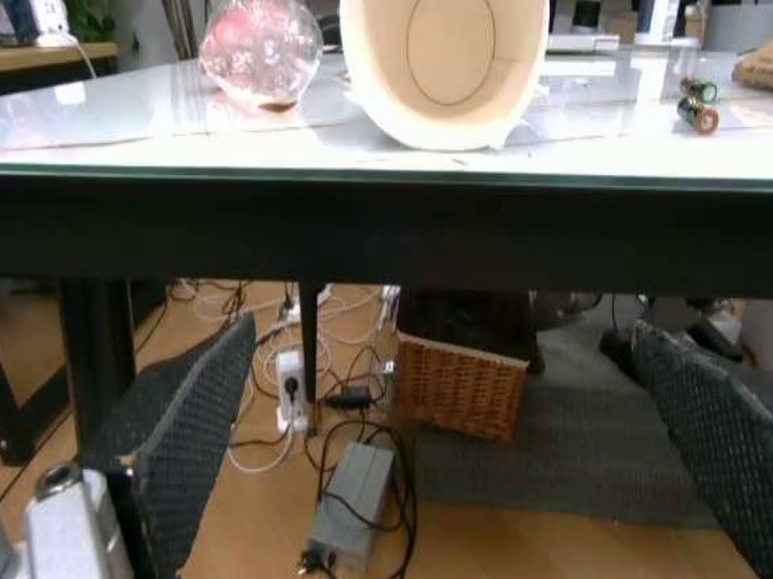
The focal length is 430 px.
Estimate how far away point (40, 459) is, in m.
1.179
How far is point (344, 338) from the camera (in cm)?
162.5
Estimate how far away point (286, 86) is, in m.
0.279
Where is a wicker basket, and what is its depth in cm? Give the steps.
Position in the image: (455, 387)
Edge pixels: (398, 375), (517, 402)
Span in the image = √((517 - 398)² + (402 - 375)²) = 122 px
True span ≈ 28.8 cm
Depth = focal length · true span / span in the image = 430 · 28.8 / 122 = 101.5 cm
